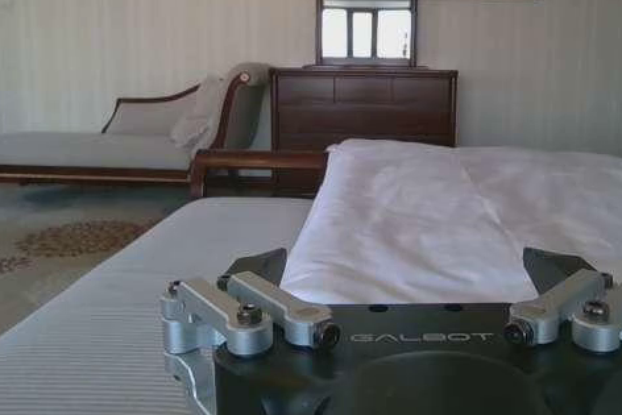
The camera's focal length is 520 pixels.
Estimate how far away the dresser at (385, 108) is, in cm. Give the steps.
True size ≈ 113.7 cm
Edge pixels: (272, 108), (455, 108)
Size in pixels = 455 − 272 = 183 px
Distance from the camera = focal length × true size / size in pixels = 520 × 113.7 / 183 = 323.1 cm
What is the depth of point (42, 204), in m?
3.195
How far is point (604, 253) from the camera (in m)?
0.718
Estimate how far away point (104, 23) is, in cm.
365.8
